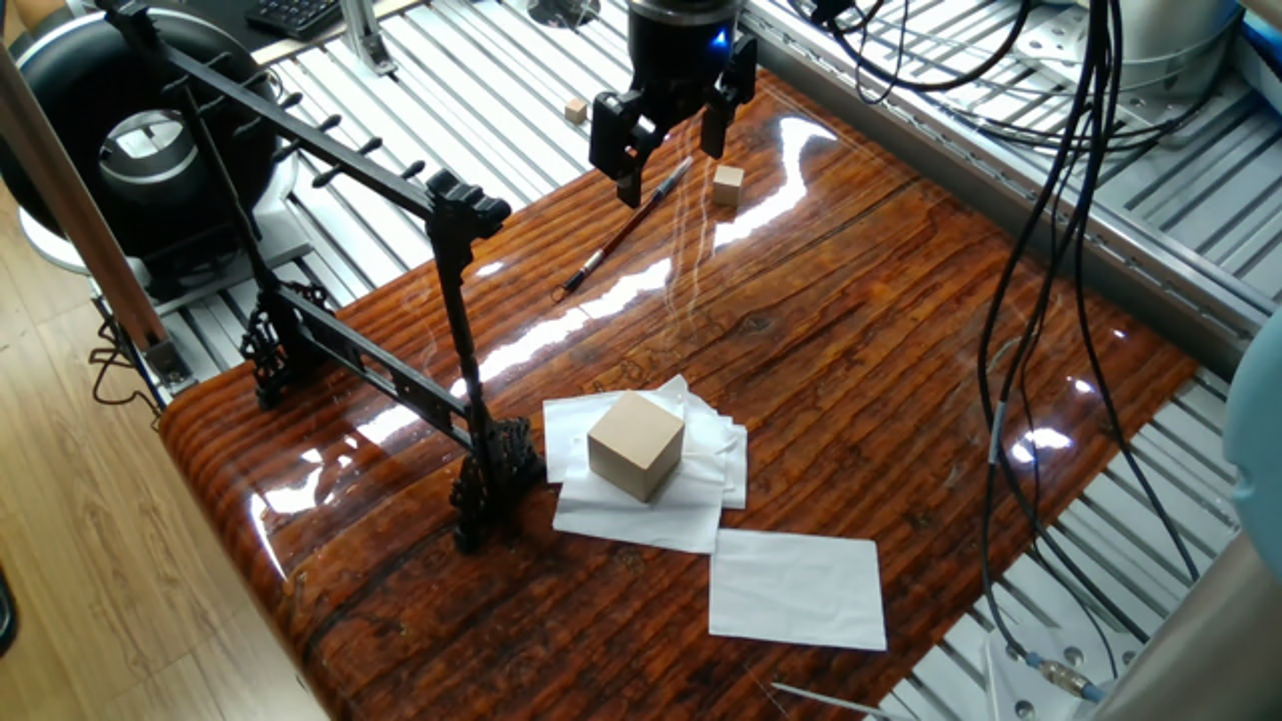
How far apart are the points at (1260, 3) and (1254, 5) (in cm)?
0.5
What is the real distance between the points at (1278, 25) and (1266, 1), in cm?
1.3
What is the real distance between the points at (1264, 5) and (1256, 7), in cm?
0.6
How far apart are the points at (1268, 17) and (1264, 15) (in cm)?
0.2
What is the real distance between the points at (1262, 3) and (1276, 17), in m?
0.008
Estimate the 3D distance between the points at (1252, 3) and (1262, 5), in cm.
0.6
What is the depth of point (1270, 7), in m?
0.354
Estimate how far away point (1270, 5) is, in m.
0.353
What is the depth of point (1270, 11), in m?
0.356
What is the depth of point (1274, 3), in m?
0.351
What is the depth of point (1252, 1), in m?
0.362
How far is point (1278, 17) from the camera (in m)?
0.355
